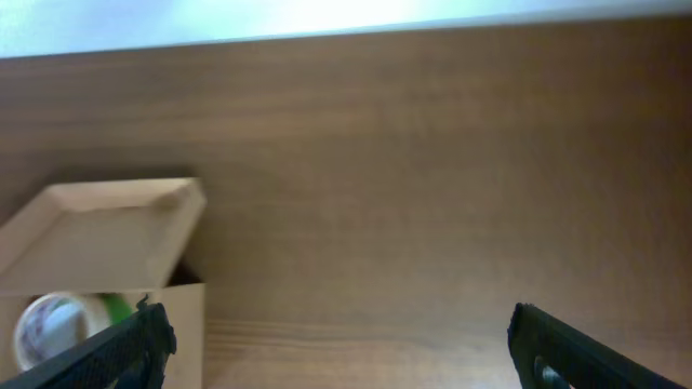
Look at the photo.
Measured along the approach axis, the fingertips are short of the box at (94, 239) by 10.9 inches.
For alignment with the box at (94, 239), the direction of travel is left.
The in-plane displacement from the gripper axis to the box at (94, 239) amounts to 11.6 inches left and 5.9 inches down.
